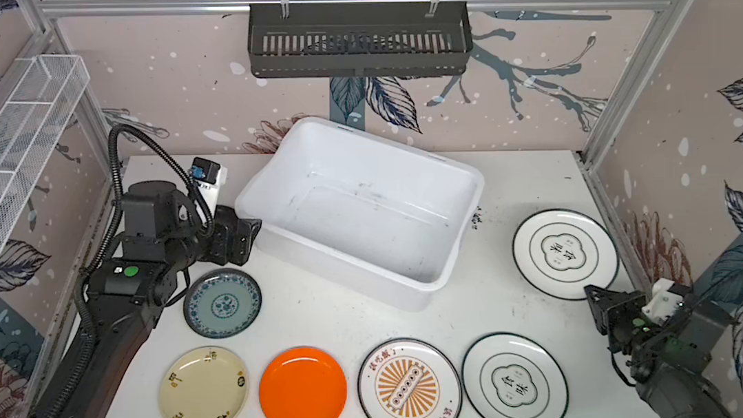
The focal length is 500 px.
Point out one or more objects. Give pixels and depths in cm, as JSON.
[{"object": "white plate orange sunburst", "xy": [408, 389], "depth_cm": 86.8}, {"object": "green blue floral plate", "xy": [222, 303], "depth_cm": 98.5}, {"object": "white plastic bin", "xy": [379, 215], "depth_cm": 112.8}, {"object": "white wire mesh shelf", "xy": [15, 128], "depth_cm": 85.4}, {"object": "cream yellow plate", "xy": [204, 386], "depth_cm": 87.6}, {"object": "black hanging wire basket", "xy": [337, 40], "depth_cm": 107.1}]
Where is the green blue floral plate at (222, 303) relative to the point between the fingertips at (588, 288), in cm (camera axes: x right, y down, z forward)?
-66.4, 4.9, 10.9
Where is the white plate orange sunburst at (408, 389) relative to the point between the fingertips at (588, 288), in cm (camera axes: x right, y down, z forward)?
-31.6, 17.4, -0.8
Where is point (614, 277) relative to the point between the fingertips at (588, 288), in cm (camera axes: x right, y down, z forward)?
4.0, -2.1, -1.0
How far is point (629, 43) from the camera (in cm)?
103.9
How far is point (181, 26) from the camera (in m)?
1.02
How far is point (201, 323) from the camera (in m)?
0.95
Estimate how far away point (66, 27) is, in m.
1.00
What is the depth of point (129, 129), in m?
0.63
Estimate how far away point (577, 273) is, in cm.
89.4
